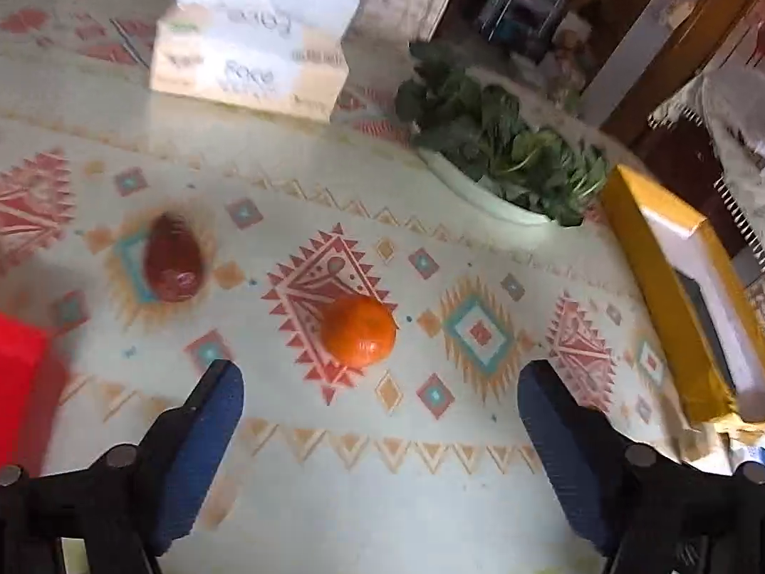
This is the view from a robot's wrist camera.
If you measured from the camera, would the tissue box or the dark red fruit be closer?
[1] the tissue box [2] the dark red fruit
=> [2] the dark red fruit
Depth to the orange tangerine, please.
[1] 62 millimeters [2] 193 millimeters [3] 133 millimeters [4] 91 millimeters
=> [2] 193 millimeters
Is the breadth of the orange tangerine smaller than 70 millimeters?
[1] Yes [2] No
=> [1] Yes
